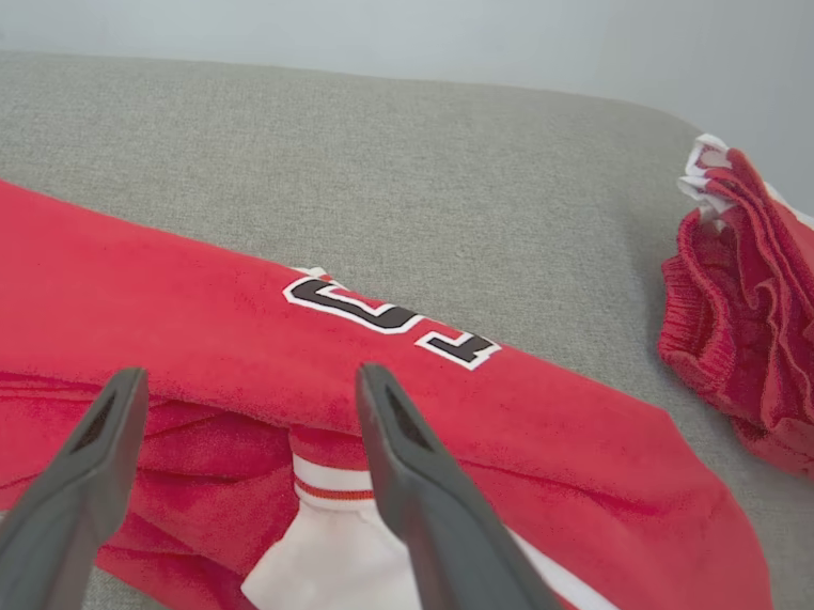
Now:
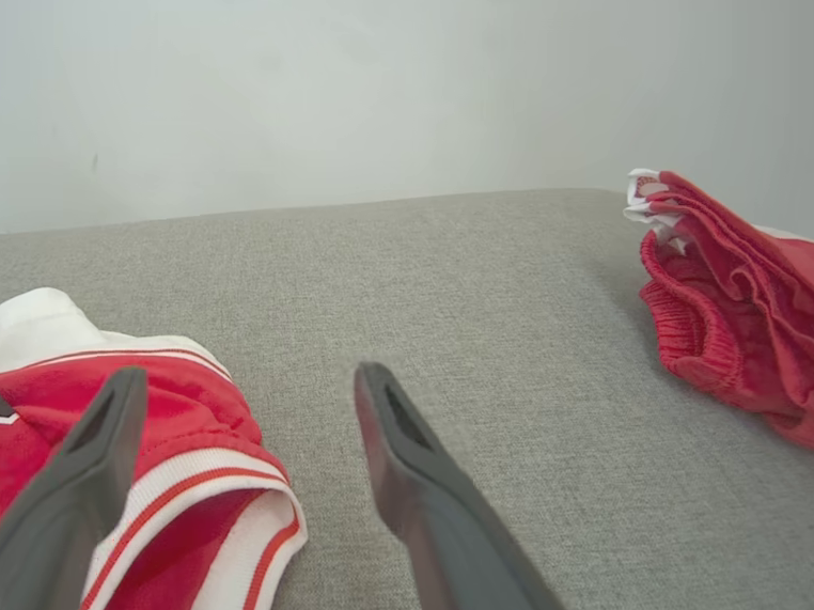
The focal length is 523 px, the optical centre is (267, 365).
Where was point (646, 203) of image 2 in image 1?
[704, 178]
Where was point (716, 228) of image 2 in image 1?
[762, 232]
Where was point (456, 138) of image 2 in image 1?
[524, 7]
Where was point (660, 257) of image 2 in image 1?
[695, 237]
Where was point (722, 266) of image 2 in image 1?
[752, 272]
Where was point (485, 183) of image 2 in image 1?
[541, 67]
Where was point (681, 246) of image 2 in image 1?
[720, 226]
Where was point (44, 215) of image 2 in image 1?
[41, 22]
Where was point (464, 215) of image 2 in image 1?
[511, 124]
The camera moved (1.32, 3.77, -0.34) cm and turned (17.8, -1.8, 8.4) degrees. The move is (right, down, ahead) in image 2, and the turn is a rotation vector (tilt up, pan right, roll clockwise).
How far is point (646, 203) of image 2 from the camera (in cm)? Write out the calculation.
Match in image 1: (704, 178)
Lens distortion: too large to triangulate
Estimated depth ≈ 24.8 cm
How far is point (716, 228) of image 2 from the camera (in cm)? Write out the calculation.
Match in image 1: (762, 232)
Lens distortion: too large to triangulate
Estimated depth ≈ 21.2 cm
